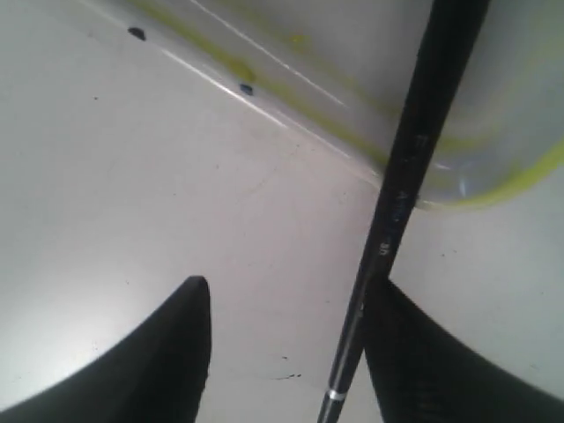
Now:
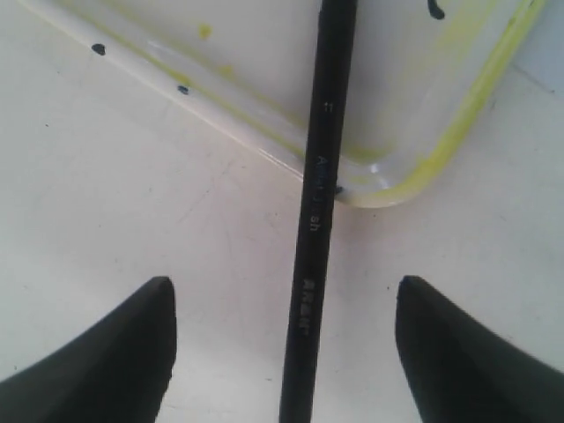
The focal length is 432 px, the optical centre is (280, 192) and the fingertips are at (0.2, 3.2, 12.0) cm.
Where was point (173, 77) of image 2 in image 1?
[233, 72]
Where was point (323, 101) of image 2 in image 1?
[415, 134]
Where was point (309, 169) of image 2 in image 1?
[386, 200]
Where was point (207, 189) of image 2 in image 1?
[271, 170]
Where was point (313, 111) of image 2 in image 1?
[401, 140]
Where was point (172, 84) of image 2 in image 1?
[232, 82]
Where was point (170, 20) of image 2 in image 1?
out of view
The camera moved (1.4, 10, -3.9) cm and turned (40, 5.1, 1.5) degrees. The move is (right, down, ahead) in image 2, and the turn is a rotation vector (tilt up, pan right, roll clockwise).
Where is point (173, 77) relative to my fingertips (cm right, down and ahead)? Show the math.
Same point in image 1: (233, 72)
Lens distortion: small
With the camera's turn undone = (233, 72) rotated by (-40, -5.1, -1.5) degrees = (189, 391)
Shift in y = 391 - 77 = 314 px
Pixels from centre = 391 - 192 = 199 px
Depth = (focal length × move down - pixels from centre × move ahead) / shift = (432 × 10 - 199 × (-3.9)) / 314 = (4320 - (-776.1)) / 314 = 5096.1 / 314 = 16.2 cm
Right of the camera = (x - centre x) × depth / focal length = (173 - 280) × 16.2 / 432 = -4.0 cm
Down from the camera = (y - centre y) × depth / focal length = (77 - 192) × 16.2 / 432 = -4.3 cm
Offset = (right, down, depth) - fingertips = (-4.0, -4.3, 16.2) - (0.2, 3.2, 12.0) = (-4.2, -7.5, 4.2) cm
Would closing now pinch that exact spot? no
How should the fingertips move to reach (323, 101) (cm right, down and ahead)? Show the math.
Same point in image 1: (415, 134)
Lens distortion: small
With the camera's turn undone = (415, 134) rotated by (-40, -5.1, -1.5) degrees = (394, 459)
Shift in y = 459 - 101 = 358 px
Pixels from centre = 459 - 192 = 267 px
Depth = (focal length × move down - pixels from centre × move ahead) / shift = (432 × 10 - 267 × (-3.9)) / 358 = (4320 - (-1041.3)) / 358 = 5361.3 / 358 = 15.0 cm
Right of the camera = (x - centre x) × depth / focal length = (323 - 280) × 15.0 / 432 = 1.5 cm
Down from the camera = (y - centre y) × depth / focal length = (101 - 192) × 15.0 / 432 = -3.2 cm
Offset = (right, down, depth) - fingertips = (1.5, -3.2, 15.0) - (0.2, 3.2, 12.0) = (1.3, -6.4, 3.0) cm
Would closing now pinch that exact spot? no
